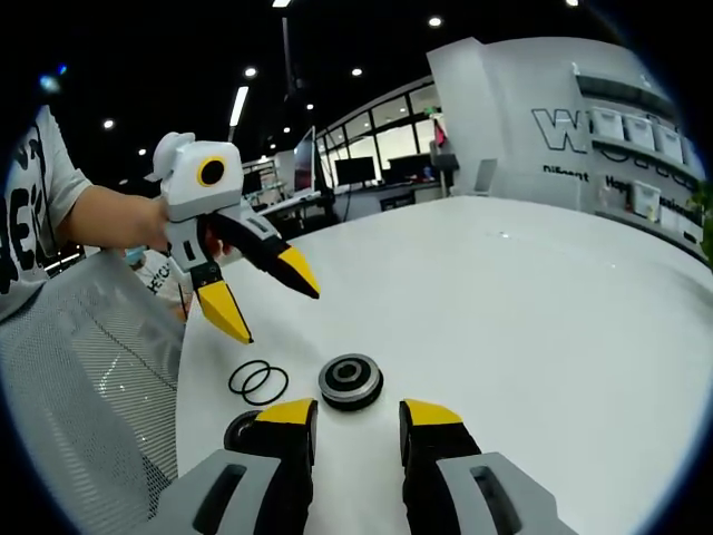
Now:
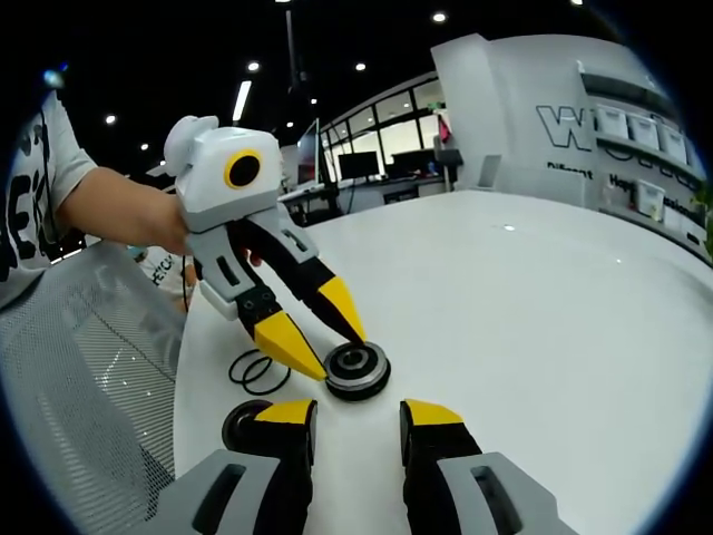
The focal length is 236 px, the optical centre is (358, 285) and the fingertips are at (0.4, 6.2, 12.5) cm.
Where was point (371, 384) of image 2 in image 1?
[365, 395]
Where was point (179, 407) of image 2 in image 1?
[181, 415]
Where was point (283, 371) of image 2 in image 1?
[282, 381]
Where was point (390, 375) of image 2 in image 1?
[383, 386]
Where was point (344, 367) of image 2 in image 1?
[339, 379]
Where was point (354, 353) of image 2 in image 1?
[348, 366]
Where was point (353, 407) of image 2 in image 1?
[348, 417]
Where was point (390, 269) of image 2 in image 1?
[384, 278]
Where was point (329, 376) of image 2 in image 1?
[324, 388]
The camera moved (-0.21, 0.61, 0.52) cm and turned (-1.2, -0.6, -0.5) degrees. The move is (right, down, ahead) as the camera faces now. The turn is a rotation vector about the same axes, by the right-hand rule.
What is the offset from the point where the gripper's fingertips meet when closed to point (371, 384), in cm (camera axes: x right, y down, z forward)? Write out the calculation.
In image 1: (365, 395)
Lens distortion: small
Without the rotation = (365, 395) rotated by (1.2, 0.6, 0.5) degrees = (366, 389)
Disparity in x = 366 - 371 = -5 px, too small to triangulate
Estimated depth: about 12.9 cm
Right of the camera: about 0.8 cm
Down from the camera: about 5.8 cm
From the fingertips = (right, down, depth) - fingertips = (0.8, 5.8, 12.9) - (0.4, 6.2, 12.5) = (0.4, -0.4, 0.4) cm
Between the fingers? yes
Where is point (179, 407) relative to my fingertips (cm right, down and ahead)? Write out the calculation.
In image 1: (181, 415)
Lens distortion: too large to triangulate
Estimated depth: about 13.7 cm
Right of the camera: about -15.1 cm
Down from the camera: about 10.3 cm
From the fingertips = (right, down, depth) - fingertips = (-15.1, 10.3, 13.7) - (0.4, 6.2, 12.5) = (-15.5, 4.1, 1.2) cm
Between the fingers? no
